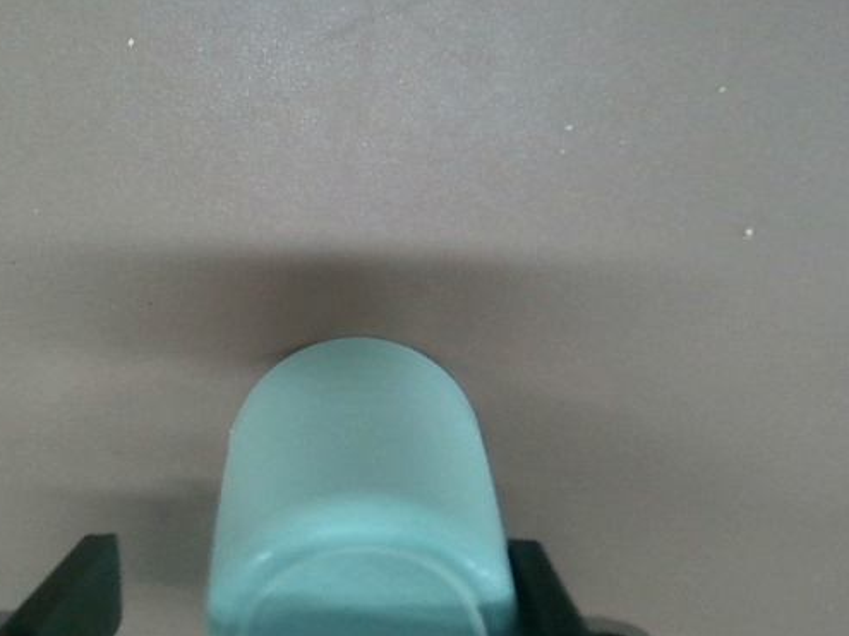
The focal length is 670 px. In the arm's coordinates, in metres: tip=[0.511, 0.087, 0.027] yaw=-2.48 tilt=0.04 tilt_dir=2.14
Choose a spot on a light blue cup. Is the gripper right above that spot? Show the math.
Light blue cup: at (361, 604)
Where the gripper would land: (319, 556)
Offset right in the image ≈ 0.011 m
Offset up in the image ≈ 0.021 m (measured in the arm's xy plane; from this camera angle, the point appears below the landing spot)
Image right, in the arm's axes = (cos(yaw), sin(yaw)) = (cos(-2.48), sin(-2.48)) = (-0.789, -0.614)
Image up, in the arm's axes = (-sin(yaw), cos(yaw)) = (0.614, -0.789)
Move = offset right × image right + offset up × image up = 0.011 × (-0.789, -0.614) + 0.021 × (0.614, -0.789) = (0.004, -0.023) m
Target = tip + move = (0.511, 0.087) + (0.004, -0.023) = (0.515, 0.064) m
Distance to move = √(0.004² + (-0.023)²) = 0.023 m
Lined up (within 0.02 m)? 0.023 ≥ 0.02, so no
